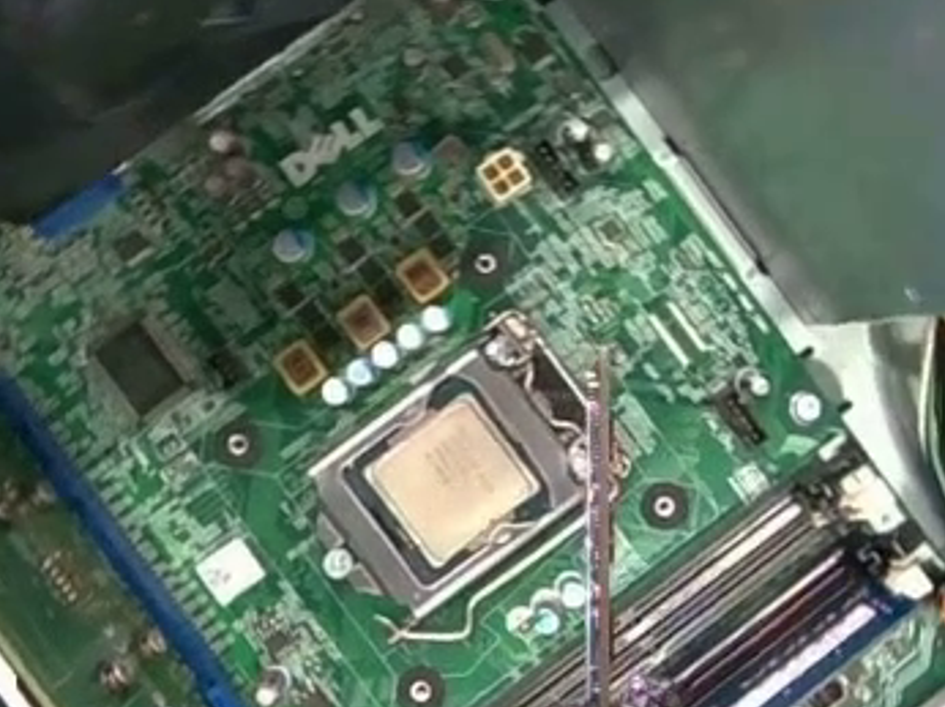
### Before the grasp: does the CPU socket at x=452, y=487 fit within a 3.9 in grip aperture? Answer yes or no.
Yes.

### Measure how far the motherboard at x=154, y=503 and the CPU socket at x=452, y=487 are from each other. No need to be exact.
About 3 in.

